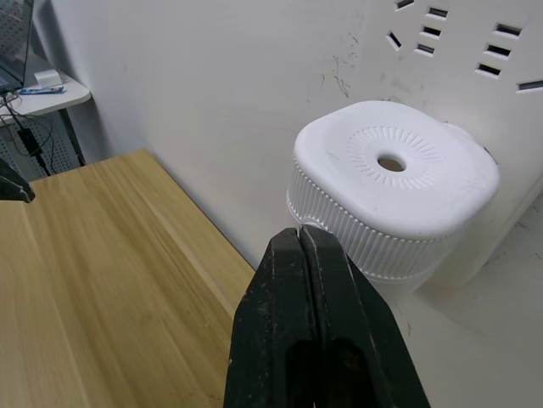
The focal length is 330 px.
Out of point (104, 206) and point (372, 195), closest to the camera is point (372, 195).
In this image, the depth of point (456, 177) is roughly 9.9 centimetres.
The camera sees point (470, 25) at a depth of 11.0 centimetres.
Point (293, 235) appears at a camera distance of 9.0 centimetres.
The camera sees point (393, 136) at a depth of 11.1 centimetres.
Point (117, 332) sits 32.9 centimetres from the camera.
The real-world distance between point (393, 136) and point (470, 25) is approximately 4.6 centimetres.
